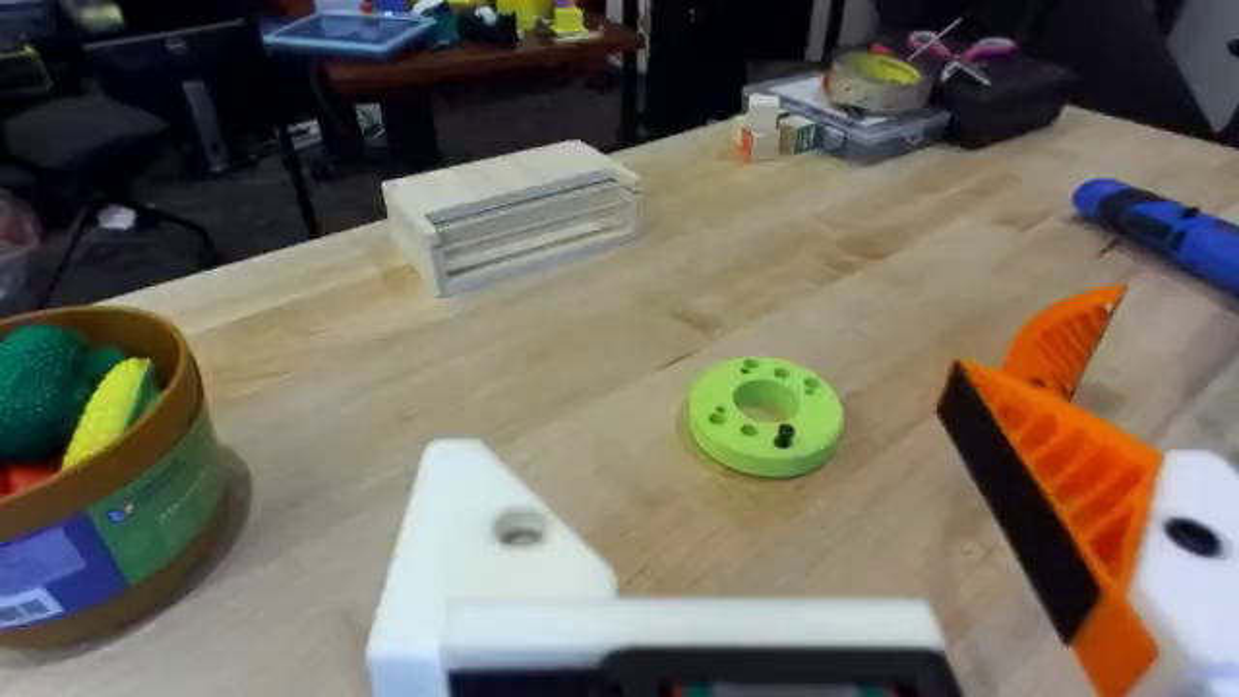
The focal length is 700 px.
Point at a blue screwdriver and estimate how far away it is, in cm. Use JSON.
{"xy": [1162, 219], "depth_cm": 56.2}
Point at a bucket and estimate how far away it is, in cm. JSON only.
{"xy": [80, 483], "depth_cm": 26.4}
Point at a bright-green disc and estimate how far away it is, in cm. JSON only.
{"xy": [763, 411], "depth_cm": 42.7}
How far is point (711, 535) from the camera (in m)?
0.36
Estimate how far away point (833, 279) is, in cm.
55.2
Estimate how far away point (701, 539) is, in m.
0.35
